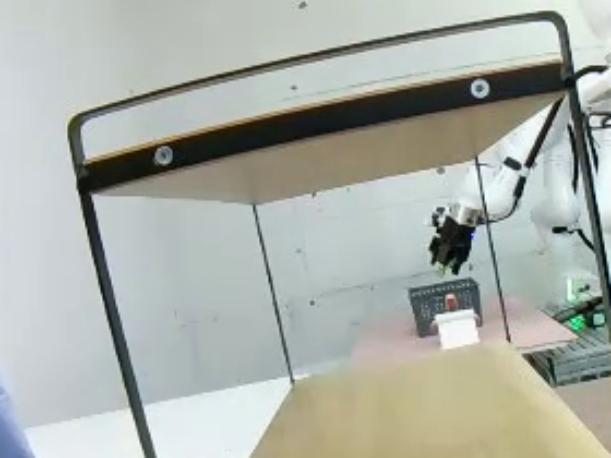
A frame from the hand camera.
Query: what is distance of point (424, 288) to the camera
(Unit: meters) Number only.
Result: 2.253
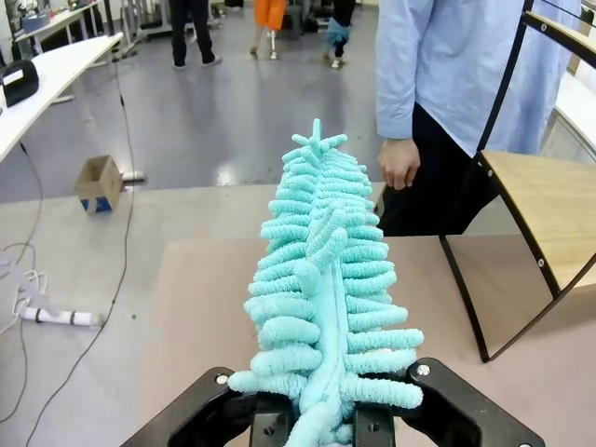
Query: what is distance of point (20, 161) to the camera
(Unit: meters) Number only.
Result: 2.044
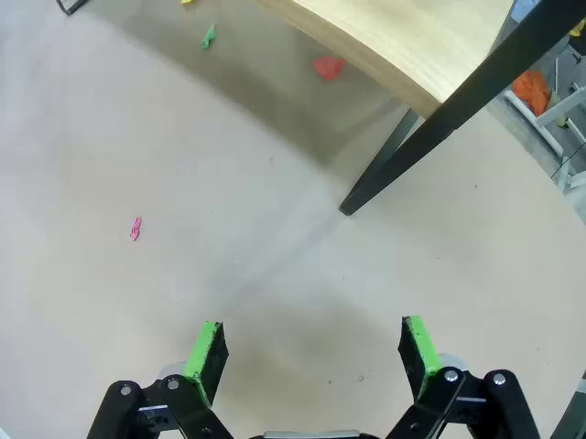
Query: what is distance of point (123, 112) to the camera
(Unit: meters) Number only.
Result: 0.261
